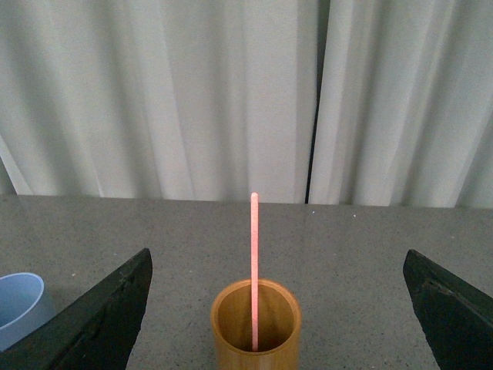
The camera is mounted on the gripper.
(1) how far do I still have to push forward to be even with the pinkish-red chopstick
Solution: roughly 16.8cm
